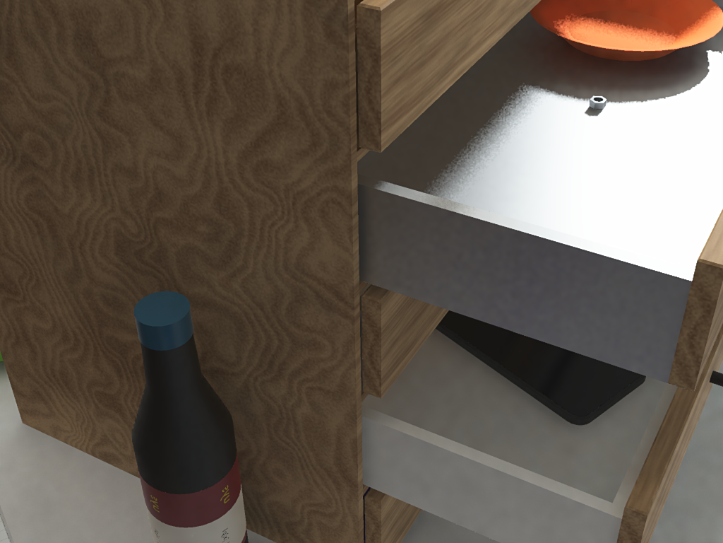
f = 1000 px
**In this picture, how far from the camera is the nut near (597, 102)? [centimetres] Digits only.**
66.7

**Find the distance between the bottle near (183, 434) and the camera. [centimetres] Digits only.**
56.8

**I need to know if pixel (446, 523) is closer than 29 cm to the camera.**
no

